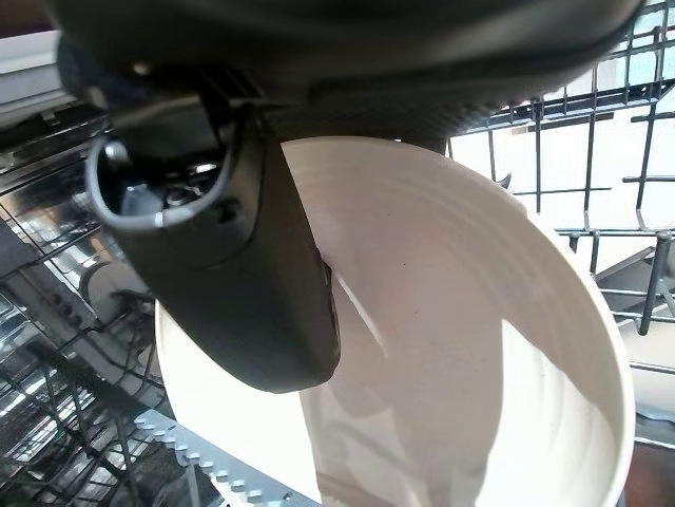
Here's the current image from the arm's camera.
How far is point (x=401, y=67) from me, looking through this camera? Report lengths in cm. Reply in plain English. The depth of point (x=401, y=67) is 5 centimetres.
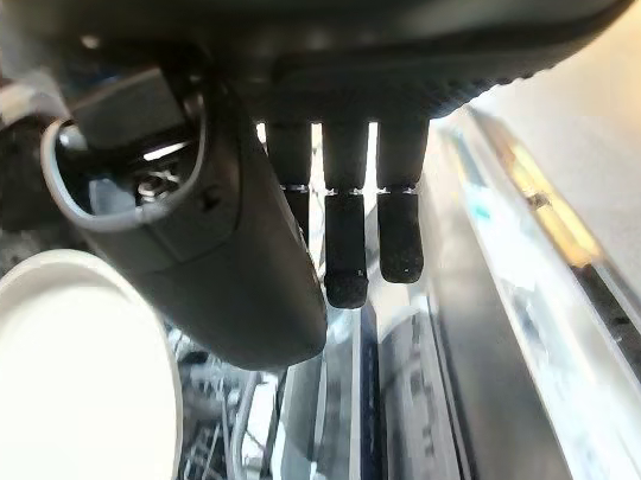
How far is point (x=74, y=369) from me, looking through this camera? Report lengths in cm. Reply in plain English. The depth of point (x=74, y=369) is 24 centimetres.
